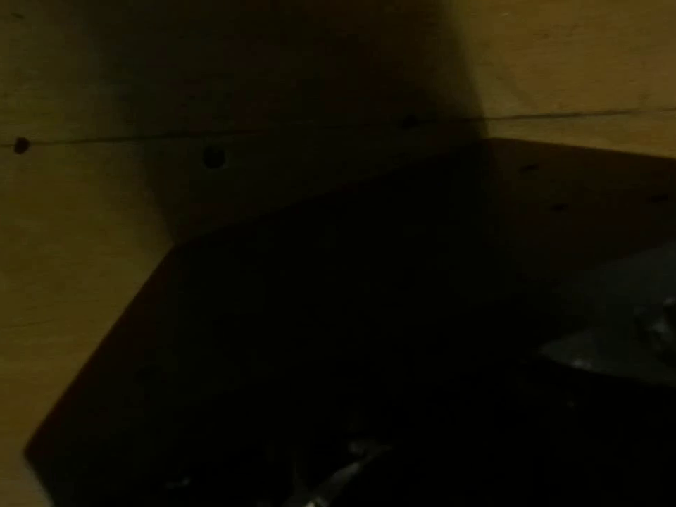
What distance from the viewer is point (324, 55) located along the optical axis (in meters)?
0.190

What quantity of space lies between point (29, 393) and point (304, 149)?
155 millimetres

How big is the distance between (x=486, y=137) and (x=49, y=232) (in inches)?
6.88

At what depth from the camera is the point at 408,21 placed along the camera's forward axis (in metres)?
0.190

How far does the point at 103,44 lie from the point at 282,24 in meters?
0.063

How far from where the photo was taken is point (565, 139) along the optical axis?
8.29 inches

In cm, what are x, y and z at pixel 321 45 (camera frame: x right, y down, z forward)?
(-0.6, -7.6, 18.9)

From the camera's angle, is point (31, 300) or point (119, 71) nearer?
point (119, 71)

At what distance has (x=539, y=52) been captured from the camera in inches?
7.84

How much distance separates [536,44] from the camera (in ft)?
0.650

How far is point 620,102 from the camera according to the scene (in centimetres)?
20.9

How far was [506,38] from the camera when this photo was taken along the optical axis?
0.196 metres

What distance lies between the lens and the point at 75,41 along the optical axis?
0.585 feet

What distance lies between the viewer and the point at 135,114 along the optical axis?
188 millimetres

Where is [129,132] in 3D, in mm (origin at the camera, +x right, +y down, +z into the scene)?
(-77, -45, 190)

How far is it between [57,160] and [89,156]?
12 mm

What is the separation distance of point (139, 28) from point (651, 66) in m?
0.194

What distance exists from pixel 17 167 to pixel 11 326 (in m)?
0.066

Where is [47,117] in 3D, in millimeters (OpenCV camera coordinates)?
(-105, -49, 185)
